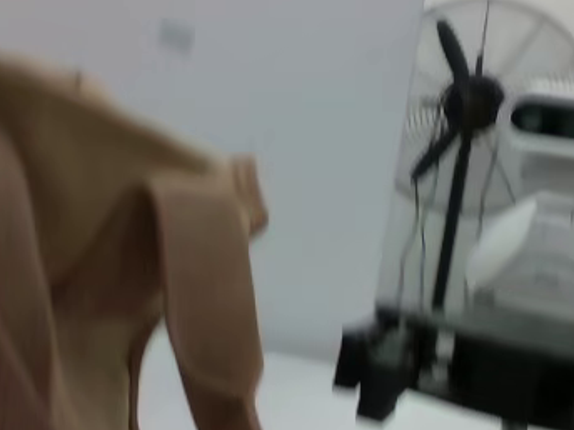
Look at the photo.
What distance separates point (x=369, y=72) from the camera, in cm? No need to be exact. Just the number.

94

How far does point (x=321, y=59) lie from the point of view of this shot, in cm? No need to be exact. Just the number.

94

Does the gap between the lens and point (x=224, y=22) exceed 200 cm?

nope

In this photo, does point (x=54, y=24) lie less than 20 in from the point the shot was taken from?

nope

